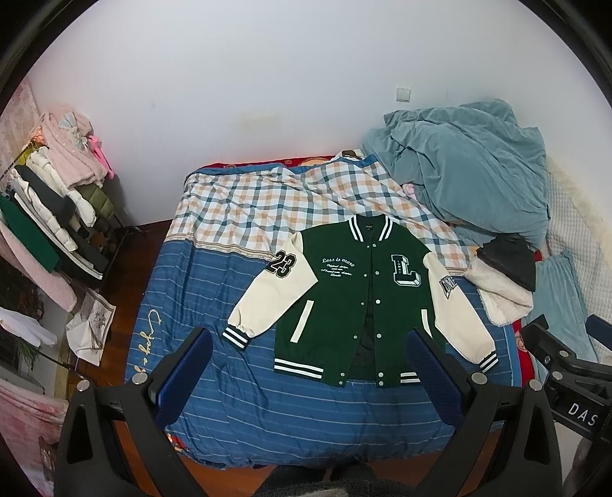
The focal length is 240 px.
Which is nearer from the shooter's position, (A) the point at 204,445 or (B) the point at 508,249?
(A) the point at 204,445

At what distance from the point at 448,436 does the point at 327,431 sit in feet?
1.22

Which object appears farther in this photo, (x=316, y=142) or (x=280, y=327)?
(x=316, y=142)

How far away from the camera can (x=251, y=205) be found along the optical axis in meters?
1.03

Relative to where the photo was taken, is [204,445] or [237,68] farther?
[237,68]

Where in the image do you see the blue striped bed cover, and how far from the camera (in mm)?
(268,401), 568 mm

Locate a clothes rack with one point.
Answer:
[50, 214]

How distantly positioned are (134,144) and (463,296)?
1923 millimetres

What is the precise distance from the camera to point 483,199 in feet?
2.31

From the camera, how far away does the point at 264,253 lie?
0.87m

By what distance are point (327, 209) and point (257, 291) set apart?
0.45 m

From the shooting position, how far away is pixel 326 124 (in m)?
1.09

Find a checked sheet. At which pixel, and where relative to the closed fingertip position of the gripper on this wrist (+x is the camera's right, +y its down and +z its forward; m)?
[268, 203], offset (-0.175, -0.288, 0.901)

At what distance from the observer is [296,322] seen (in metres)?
0.70

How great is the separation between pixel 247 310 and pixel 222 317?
92 mm

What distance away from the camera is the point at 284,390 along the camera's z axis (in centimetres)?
59.0

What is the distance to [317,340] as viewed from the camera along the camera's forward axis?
26.15 inches

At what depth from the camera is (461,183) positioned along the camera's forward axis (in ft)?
2.42

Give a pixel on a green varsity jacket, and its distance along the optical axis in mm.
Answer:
(356, 302), 733 mm

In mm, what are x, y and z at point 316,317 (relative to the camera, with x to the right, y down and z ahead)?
(27, 179, 712)

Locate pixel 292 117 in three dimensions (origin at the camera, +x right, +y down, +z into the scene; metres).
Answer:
(-0.077, -0.734, 1.064)
